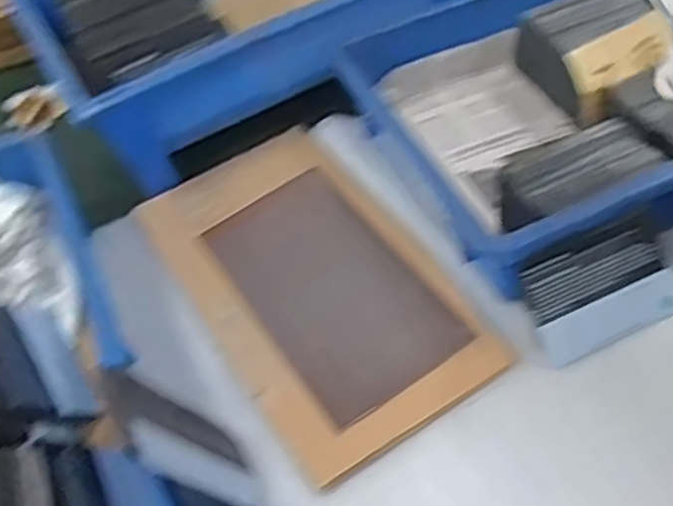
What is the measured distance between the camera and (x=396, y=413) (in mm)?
391

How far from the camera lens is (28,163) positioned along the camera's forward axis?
1.736 ft

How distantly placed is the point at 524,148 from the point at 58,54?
319 millimetres

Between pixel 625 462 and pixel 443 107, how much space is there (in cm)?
31.5

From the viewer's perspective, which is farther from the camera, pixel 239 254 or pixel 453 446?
pixel 239 254

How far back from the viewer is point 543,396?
379 mm

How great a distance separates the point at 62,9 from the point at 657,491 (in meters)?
0.520

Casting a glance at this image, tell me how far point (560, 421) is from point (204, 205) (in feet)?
0.932

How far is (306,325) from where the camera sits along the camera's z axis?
442 mm

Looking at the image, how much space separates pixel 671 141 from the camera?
41.5 cm

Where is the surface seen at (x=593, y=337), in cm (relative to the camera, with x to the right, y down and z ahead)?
(14.5, 4.7, 39.3)

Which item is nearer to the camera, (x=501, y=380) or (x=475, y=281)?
(x=501, y=380)

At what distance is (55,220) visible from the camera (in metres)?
0.500

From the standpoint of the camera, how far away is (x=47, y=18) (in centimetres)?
58.9

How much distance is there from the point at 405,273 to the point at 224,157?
179 millimetres

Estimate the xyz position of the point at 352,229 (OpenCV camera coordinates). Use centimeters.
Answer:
(1.3, -1.4, 49.2)

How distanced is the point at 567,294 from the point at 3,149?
0.367 m

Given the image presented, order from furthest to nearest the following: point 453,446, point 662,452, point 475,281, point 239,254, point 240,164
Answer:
1. point 240,164
2. point 239,254
3. point 475,281
4. point 453,446
5. point 662,452

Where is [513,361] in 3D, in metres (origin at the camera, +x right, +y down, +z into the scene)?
(0.100, 0.061, 0.400)

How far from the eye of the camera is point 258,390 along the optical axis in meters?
0.412

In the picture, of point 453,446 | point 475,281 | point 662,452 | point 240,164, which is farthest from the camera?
point 240,164

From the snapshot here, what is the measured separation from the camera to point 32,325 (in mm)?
456

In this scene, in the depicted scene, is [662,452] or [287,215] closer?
[662,452]
